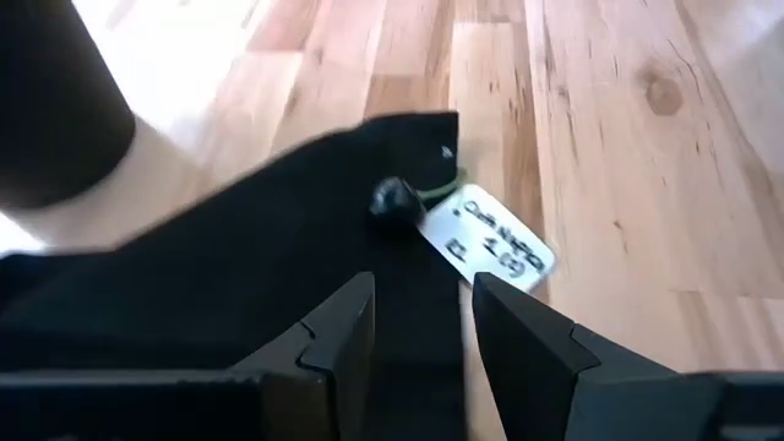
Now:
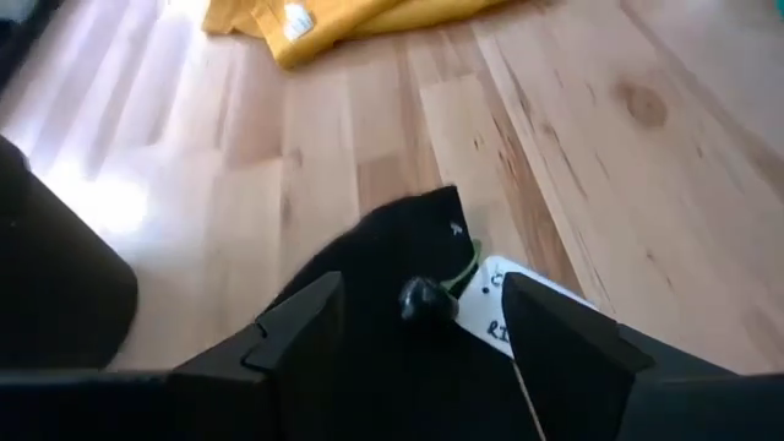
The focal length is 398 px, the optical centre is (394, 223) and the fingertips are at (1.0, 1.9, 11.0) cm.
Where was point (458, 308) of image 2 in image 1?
[425, 218]
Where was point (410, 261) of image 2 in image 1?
[395, 167]
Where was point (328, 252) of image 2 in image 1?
[322, 141]
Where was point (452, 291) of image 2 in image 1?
[426, 203]
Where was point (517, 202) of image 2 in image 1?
[511, 147]
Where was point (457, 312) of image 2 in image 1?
[423, 222]
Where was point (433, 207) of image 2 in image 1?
[431, 128]
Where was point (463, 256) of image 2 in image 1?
[445, 176]
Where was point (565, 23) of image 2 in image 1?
[614, 0]
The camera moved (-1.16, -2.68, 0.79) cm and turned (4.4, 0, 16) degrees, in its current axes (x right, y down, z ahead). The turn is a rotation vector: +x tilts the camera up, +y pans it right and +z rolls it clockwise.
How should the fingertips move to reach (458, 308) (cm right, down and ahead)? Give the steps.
Match in image 1: (425, 218)
Lens distortion: small
Without the rotation = (425, 218) rotated by (-4.4, 0, -16) degrees = (427, 240)
Parallax in y = 240 - 308 = -68 px
Pixels from centre = 240 - 223 = 17 px
Depth = (focal length * move down - pixels from centre * move ahead) / parallax = (398 * (-2.68) - 17 * 0.79) / (-68) = (-1066.64 - 13.43) / (-68) = -1080.07 / (-68) = 15.9 cm
Right of the camera = (x - centre x) * depth / focal length = (458 - 394) * 15.9 / 398 = 2.6 cm
Down from the camera = (y - centre y) * depth / focal length = (308 - 223) * 15.9 / 398 = 3.4 cm
Offset = (right, down, depth) - fingertips = (2.6, 3.4, 15.9) - (1.0, 1.9, 11.0) = (1.6, 1.5, 4.9) cm
Between the fingers? no
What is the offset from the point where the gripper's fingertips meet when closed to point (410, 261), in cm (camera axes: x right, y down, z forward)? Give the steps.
Match in image 1: (395, 167)
Lens distortion: small
Without the rotation = (395, 167) rotated by (-4.4, 0, -16) degrees = (384, 199)
Parallax in y = 199 - 261 = -62 px
Pixels from centre = 199 - 223 = -24 px
Depth = (focal length * move down - pixels from centre * move ahead) / parallax = (398 * (-2.68) - (-24) * 0.79) / (-62) = (-1066.64 - (-18.96)) / (-62) = -1047.68 / (-62) = 16.9 cm
Right of the camera = (x - centre x) * depth / focal length = (410 - 394) * 16.9 / 398 = 0.7 cm
Down from the camera = (y - centre y) * depth / focal length = (261 - 223) * 16.9 / 398 = 1.6 cm
Offset = (right, down, depth) - fingertips = (0.7, 1.6, 16.9) - (1.0, 1.9, 11.0) = (-0.3, -0.3, 5.9) cm
Between the fingers? no
